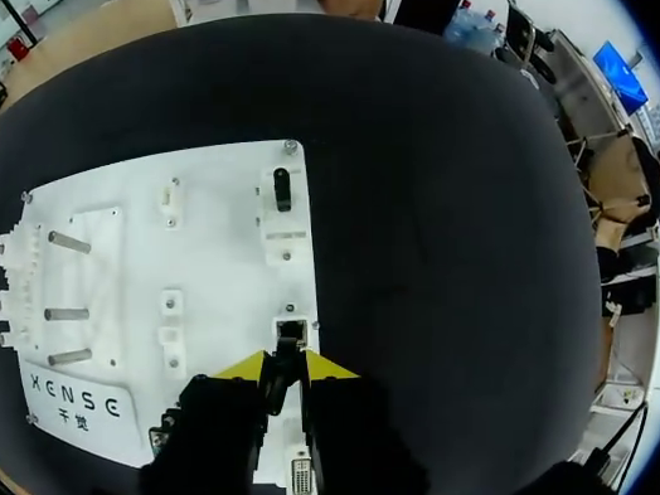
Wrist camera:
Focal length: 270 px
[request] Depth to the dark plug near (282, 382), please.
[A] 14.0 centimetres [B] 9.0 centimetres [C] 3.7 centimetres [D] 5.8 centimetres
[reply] [B]
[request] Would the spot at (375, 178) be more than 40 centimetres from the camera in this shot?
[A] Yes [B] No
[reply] [B]
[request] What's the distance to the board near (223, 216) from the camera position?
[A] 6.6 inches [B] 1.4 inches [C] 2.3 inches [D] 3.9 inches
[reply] [A]
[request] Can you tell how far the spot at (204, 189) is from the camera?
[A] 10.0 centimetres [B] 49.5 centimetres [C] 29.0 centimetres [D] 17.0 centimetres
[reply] [D]
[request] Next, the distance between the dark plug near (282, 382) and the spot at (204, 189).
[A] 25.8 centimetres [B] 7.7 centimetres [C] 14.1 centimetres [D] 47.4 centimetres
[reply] [C]
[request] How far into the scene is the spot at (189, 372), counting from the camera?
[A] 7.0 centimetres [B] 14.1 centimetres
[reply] [B]
